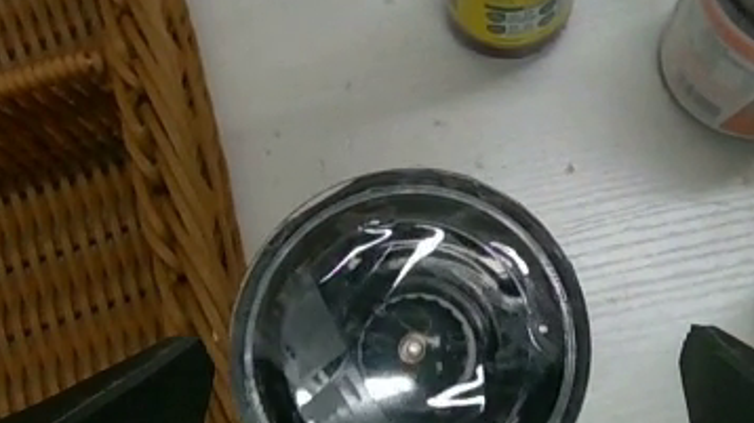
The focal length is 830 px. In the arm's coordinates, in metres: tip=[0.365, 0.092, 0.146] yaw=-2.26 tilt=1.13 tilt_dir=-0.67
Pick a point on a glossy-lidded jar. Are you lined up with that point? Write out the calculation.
Glossy-lidded jar: at (409, 346)
Where the gripper would land if lowered vertically: (443, 350)
Error right in the picture ≈ -0.006 m
Error up in the picture ≈ 0.001 m
Picture right, in the arm's axes = (cos(yaw), sin(yaw)) = (cos(-2.26), sin(-2.26)) = (-0.636, -0.772)
Picture up, in the arm's axes = (-sin(yaw), cos(yaw)) = (0.772, -0.636)
Move = error right × picture right + error up × picture up = -0.006 × (-0.636, -0.772) + 0.001 × (0.772, -0.636) = (0.005, 0.004) m
New position = tip + move = (0.365, 0.092) + (0.005, 0.004) = (0.370, 0.096) m
Length of the move = √(0.005² + 0.004²) = 0.006 m
Lined up (within 0.02 m)? 0.006 < 0.02, so yes
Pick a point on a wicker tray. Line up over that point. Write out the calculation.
Wicker tray: at (161, 7)
Where the gripper would land if lowered vertically: (443, 350)
Error right in the picture ≈ -0.084 m
Error up in the picture ≈ 0.106 m
Picture right, in the arm's axes = (cos(yaw), sin(yaw)) = (cos(-2.26), sin(-2.26)) = (-0.636, -0.772)
Picture up, in the arm's axes = (-sin(yaw), cos(yaw)) = (0.772, -0.636)
Move = error right × picture right + error up × picture up = -0.084 × (-0.636, -0.772) + 0.106 × (0.772, -0.636) = (0.135, -0.003) m
New position = tip + move = (0.365, 0.092) + (0.135, -0.003) = (0.500, 0.089) m
Length of the move = √(0.135² + (-0.003)²) = 0.135 m
Lined up before the move (within 0.02 m)? 0.135 ≥ 0.02, so no
